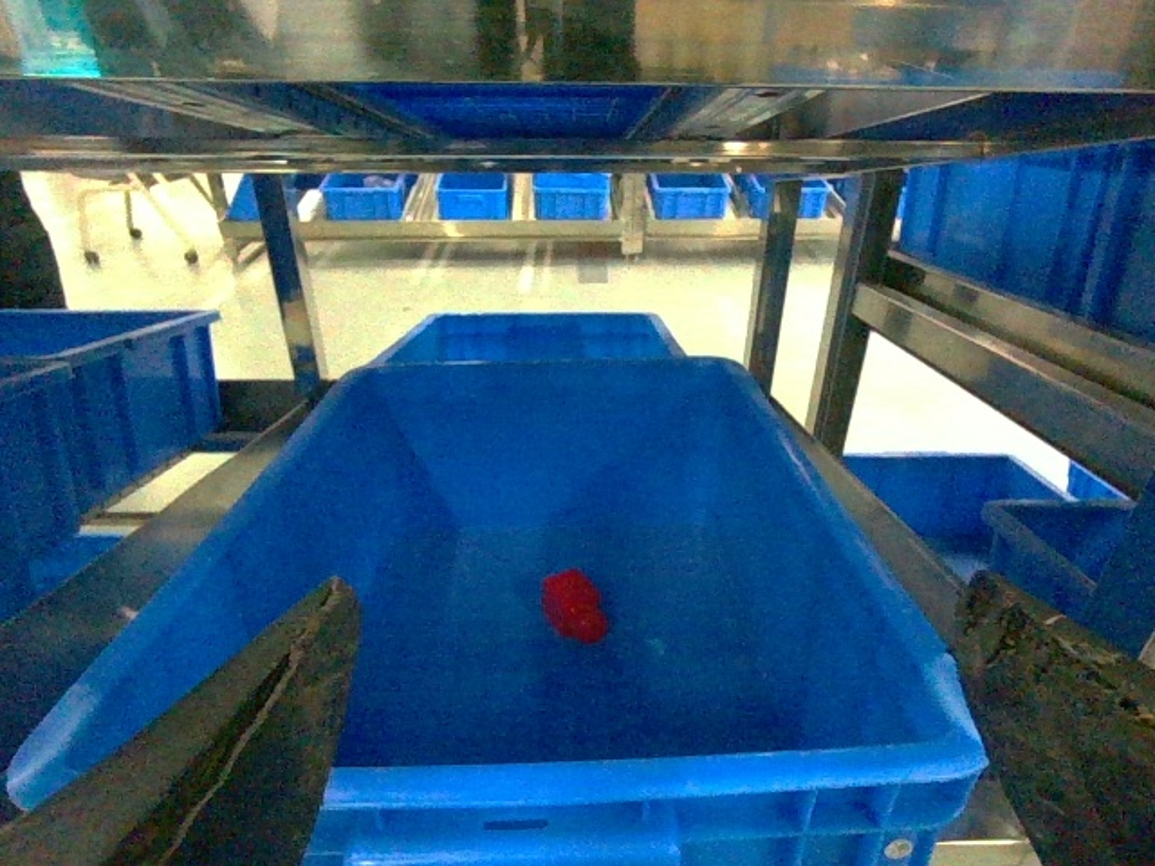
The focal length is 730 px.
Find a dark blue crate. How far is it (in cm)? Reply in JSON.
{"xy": [479, 334], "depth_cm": 103.8}
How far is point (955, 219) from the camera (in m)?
0.884
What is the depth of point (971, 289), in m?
0.770
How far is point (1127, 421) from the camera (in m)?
0.506
